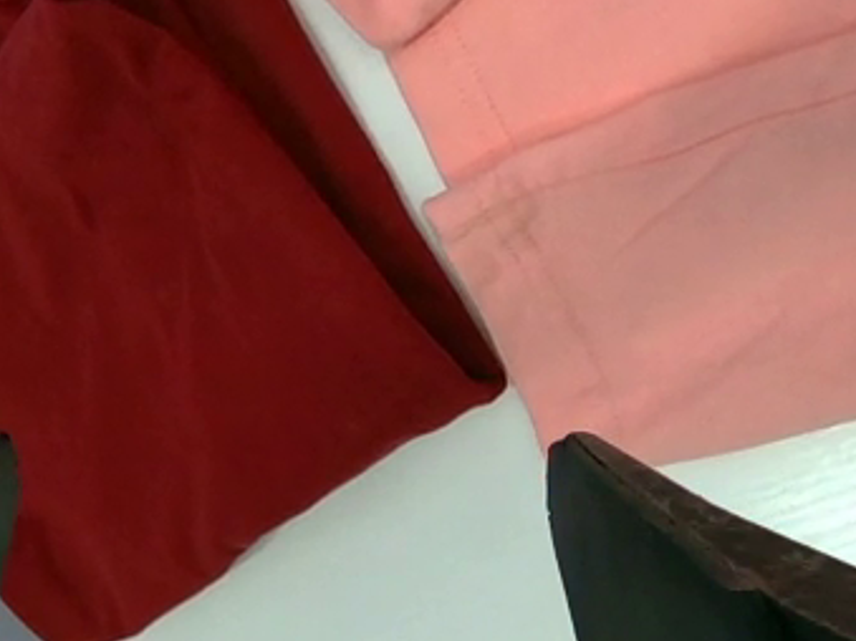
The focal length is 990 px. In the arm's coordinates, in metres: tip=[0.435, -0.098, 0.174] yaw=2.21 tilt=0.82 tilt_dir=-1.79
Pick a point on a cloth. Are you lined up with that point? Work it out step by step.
Cloth: at (117, 230)
Going straight down, the gripper lands at: (603, 251)
Offset right in the image ~ -0.167 m
Offset up in the image ~ -0.010 m (measured parallel to the ground, though from here the point appears above the landing spot)
Image right, in the arm's axes = (cos(yaw), sin(yaw)) = (cos(2.21), sin(2.21)) = (-0.597, 0.803)
Image up, in the arm's axes = (-sin(yaw), cos(yaw)) = (-0.803, -0.597)
Move = offset right * image right + offset up * image up = -0.167 * (-0.597, 0.803) + (-0.010) * (-0.803, -0.597) = (0.108, -0.128) m
New position = tip + move = (0.435, -0.098) + (0.108, -0.128) = (0.543, -0.226) m
Distance to move = sqrt(0.108**2 + (-0.128)**2) = 0.167 m
Lined up (within 0.02 m)? 0.167 >= 0.02, so no
